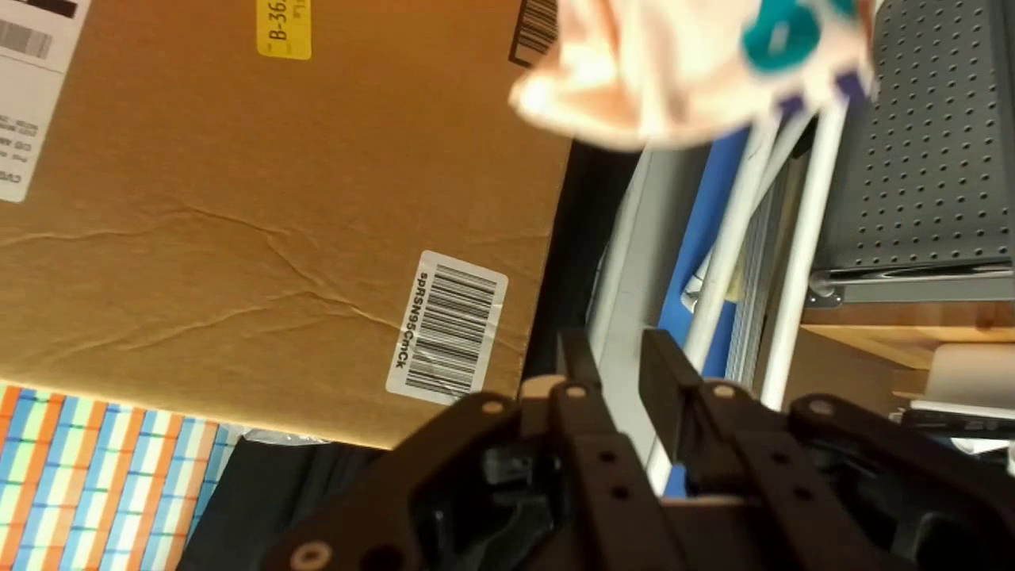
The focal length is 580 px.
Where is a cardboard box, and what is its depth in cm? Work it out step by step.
Position in the image: (255, 181)
Edge pixels: (283, 59), (283, 430)
Apparent size = 430 - 59 = 371 px
True size ≈ 18.3 cm
Distance from the camera = focal length * true size / apparent size = 580 * 18.3 / 371 = 28.6 cm
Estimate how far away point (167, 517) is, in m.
0.683
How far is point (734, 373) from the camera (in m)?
1.090
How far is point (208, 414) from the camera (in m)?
0.265
